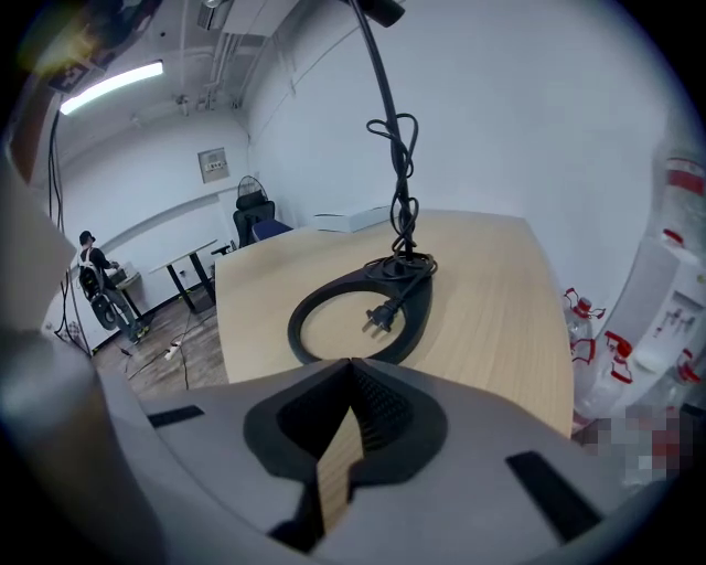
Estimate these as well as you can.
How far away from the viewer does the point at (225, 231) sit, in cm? It's about 236.2 cm away.
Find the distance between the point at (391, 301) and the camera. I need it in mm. 175 mm, roughly.
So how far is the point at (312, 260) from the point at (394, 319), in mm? Estimated: 263 mm.
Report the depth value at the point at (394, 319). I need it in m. Around 0.179 m.
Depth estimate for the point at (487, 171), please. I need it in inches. 22.2 in or so.
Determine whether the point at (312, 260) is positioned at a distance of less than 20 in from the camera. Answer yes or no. yes
